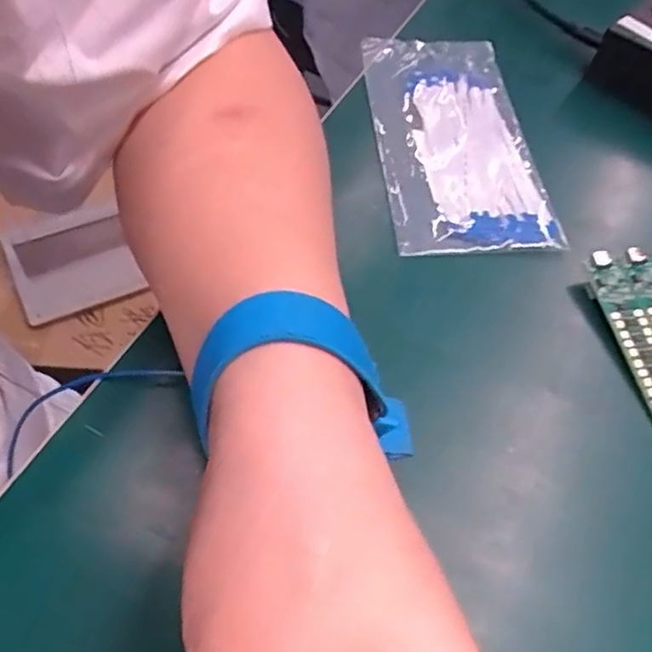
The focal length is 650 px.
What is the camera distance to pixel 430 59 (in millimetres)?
388

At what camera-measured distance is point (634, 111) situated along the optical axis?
0.366 m

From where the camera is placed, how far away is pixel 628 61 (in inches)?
13.87

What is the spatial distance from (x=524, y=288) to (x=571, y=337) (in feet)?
0.095

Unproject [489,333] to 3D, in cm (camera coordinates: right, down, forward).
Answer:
(7.0, 0.3, 28.0)

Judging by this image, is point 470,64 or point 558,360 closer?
point 558,360

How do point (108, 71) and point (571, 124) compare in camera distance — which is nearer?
point (108, 71)

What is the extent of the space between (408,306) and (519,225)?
0.070 meters

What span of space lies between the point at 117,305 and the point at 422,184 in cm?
48.4

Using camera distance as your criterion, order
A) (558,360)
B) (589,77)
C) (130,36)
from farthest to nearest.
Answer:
(589,77) > (558,360) > (130,36)

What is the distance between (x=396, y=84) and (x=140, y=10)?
0.186 metres

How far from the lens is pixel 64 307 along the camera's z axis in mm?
706

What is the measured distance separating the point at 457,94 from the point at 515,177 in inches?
2.84

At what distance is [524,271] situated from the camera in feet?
0.967

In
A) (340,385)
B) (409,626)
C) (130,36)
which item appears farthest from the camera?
(130,36)

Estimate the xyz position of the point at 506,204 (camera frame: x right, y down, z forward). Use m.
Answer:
(0.085, -0.057, 0.309)

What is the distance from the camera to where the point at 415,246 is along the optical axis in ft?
0.981

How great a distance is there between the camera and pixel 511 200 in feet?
1.014

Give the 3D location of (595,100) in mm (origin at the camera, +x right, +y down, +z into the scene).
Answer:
(152, -128, 369)

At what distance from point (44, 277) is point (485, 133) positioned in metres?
0.522

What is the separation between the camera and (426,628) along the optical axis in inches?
4.89

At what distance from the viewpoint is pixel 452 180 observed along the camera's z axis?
1.069 ft

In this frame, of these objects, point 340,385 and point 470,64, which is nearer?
point 340,385
